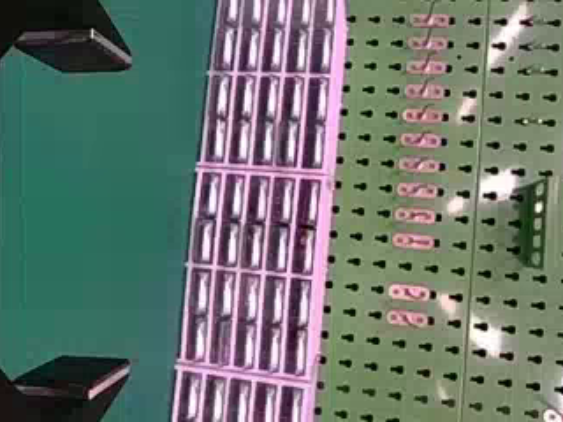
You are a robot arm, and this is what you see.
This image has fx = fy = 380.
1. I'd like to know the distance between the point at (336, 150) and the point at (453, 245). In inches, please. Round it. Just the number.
12
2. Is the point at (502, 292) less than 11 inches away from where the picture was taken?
no
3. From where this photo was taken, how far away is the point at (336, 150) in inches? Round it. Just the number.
30
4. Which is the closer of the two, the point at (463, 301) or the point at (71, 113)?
point at (71, 113)
